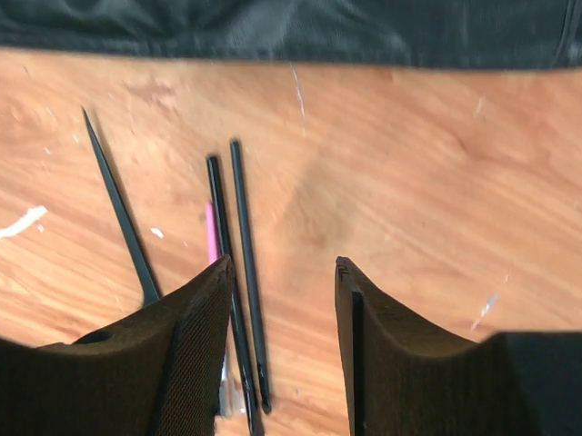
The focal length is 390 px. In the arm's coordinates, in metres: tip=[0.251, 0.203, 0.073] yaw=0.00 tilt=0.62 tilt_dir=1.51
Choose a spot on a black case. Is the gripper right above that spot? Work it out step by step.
Black case: pixel (428, 34)
Spot straight below the gripper: (285, 224)
Offset right in the image ≈ 0.067 m
Offset up in the image ≈ 0.092 m
Image right, in the arm's axes = (cos(yaw), sin(yaw)) = (cos(0.00), sin(0.00)) = (1.000, 0.000)
Image up, in the arm's axes = (-sin(yaw), cos(yaw)) = (0.000, 1.000)
Move = offset right × image right + offset up × image up = 0.067 × (1.000, 0.000) + 0.092 × (0.000, 1.000) = (0.067, 0.092) m
New position = tip + move = (0.251, 0.203) + (0.067, 0.092) = (0.318, 0.295) m
Distance to move = √(0.067² + 0.092²) = 0.114 m
Lined up (within 0.02 m)? 0.114 ≥ 0.02, so no
